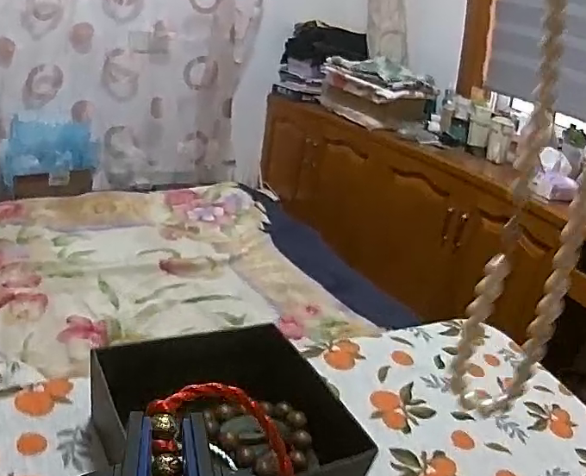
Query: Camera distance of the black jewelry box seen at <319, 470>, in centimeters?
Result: 24.7 cm
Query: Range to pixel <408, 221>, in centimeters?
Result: 175.0 cm
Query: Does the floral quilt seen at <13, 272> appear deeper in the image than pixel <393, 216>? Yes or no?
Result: No
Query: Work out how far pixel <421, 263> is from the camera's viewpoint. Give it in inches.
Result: 67.7 in
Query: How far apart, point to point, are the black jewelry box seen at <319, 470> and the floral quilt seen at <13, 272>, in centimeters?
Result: 96.4 cm
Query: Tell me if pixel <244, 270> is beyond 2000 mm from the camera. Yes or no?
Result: No
